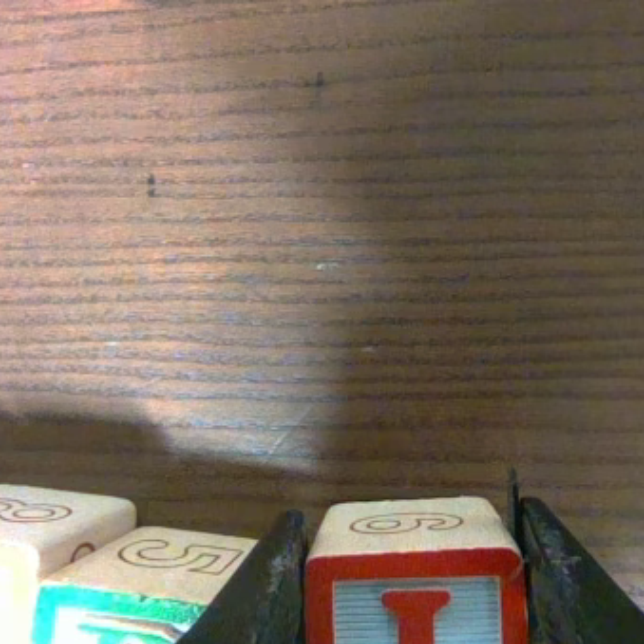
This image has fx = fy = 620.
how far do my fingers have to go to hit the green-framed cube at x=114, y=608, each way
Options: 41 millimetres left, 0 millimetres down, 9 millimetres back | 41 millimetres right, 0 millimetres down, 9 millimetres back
41 millimetres left, 0 millimetres down, 9 millimetres back
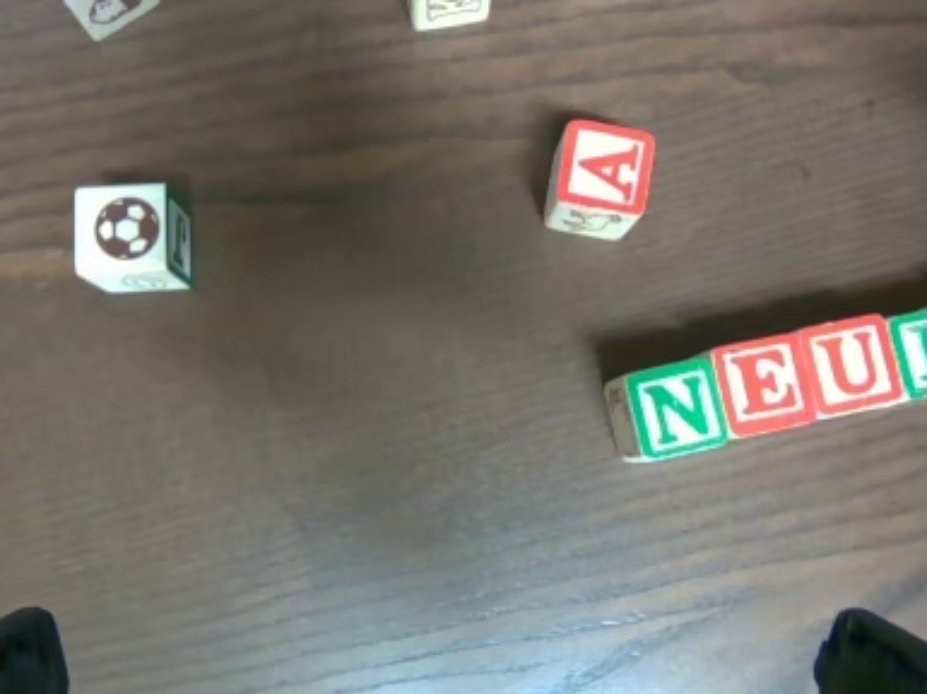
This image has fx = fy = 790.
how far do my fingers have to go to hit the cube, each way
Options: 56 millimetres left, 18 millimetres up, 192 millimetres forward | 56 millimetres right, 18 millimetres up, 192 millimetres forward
56 millimetres right, 18 millimetres up, 192 millimetres forward
